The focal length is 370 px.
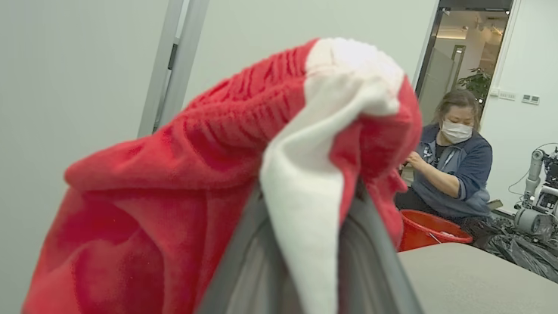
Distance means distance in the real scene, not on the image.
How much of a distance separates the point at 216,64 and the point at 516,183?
386.9 centimetres

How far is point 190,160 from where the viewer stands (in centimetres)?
8.2

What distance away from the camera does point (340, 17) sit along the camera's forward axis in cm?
107.7

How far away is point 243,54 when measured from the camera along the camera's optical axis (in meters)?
0.886

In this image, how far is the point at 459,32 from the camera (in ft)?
14.701

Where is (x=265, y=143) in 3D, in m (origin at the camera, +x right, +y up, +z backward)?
(-0.003, 0.003, -0.079)

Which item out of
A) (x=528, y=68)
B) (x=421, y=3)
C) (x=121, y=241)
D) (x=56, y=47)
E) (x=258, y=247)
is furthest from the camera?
(x=528, y=68)

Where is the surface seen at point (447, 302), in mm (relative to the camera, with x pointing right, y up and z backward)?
(342, -295, -755)

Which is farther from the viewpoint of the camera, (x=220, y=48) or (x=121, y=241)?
(x=220, y=48)

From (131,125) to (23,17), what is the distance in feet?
0.866

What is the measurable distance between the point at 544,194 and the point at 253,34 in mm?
2520

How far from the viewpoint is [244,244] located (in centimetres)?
6.7

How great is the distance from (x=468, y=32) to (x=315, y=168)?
203.91 inches

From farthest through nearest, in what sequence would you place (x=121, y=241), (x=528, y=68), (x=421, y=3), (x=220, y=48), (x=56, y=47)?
(x=528, y=68), (x=421, y=3), (x=220, y=48), (x=56, y=47), (x=121, y=241)

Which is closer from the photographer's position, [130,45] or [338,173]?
[338,173]

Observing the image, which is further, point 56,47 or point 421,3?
point 421,3

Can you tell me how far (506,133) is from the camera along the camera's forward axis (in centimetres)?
383.1

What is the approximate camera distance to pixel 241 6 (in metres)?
0.843

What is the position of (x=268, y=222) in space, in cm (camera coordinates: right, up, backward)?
(-0.2, -1.2, -6.8)

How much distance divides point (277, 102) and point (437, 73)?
5114mm

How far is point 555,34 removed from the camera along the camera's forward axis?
3.571 m

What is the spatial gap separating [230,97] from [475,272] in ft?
3.569

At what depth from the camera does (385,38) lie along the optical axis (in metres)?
1.254
